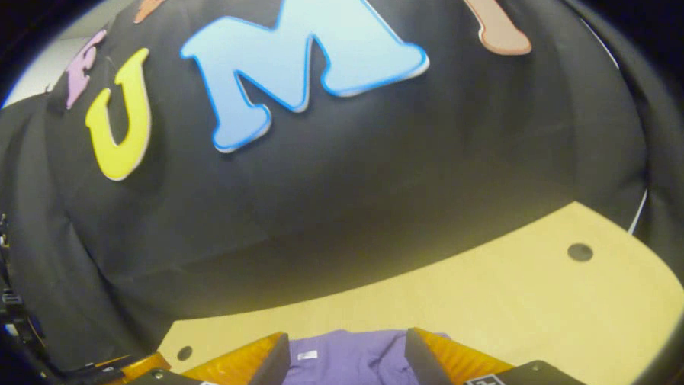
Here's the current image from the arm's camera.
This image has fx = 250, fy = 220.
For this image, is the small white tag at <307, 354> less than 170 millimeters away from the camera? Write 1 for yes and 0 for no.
0
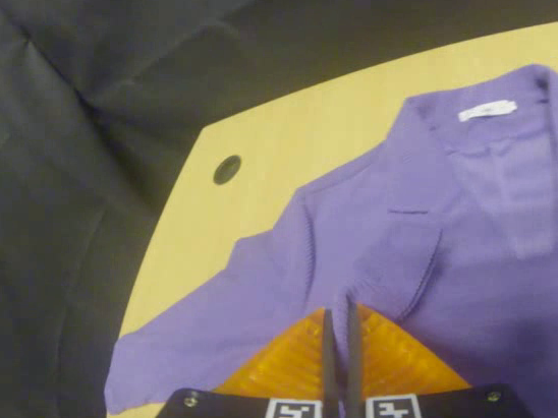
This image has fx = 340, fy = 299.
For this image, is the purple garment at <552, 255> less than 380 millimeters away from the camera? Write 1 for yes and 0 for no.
1
